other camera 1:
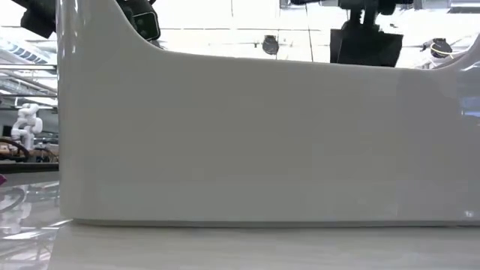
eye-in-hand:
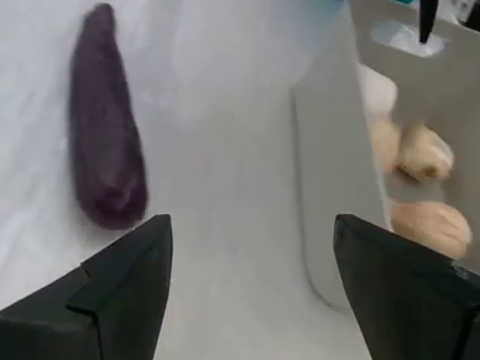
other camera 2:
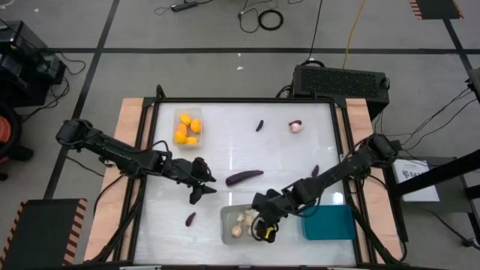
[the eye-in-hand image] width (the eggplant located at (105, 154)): 0.031 m.
